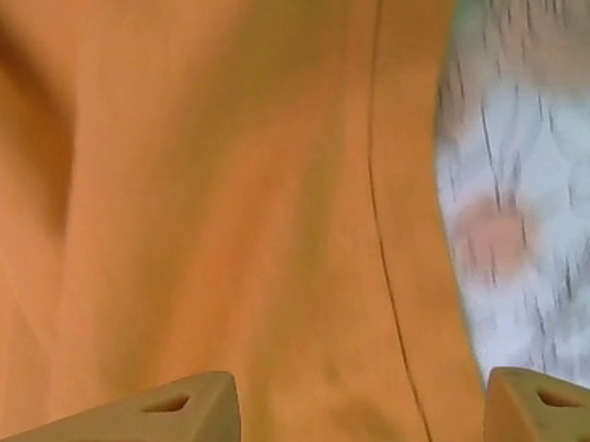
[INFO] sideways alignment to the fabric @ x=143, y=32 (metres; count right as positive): -0.052
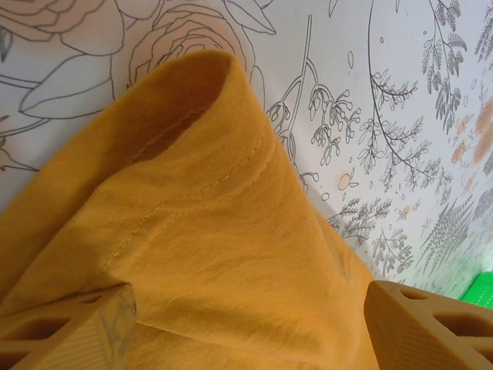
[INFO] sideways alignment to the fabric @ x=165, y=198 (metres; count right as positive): -0.023
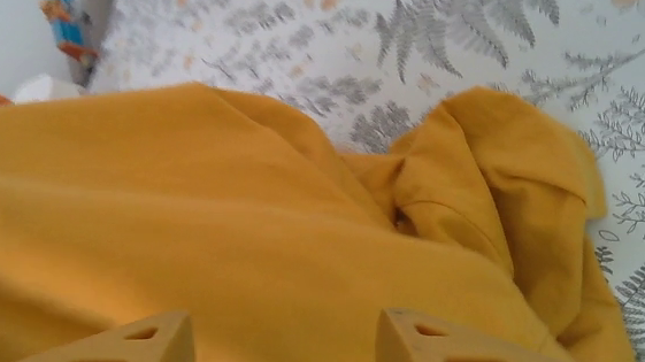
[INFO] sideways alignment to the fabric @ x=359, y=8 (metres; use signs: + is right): +0.065
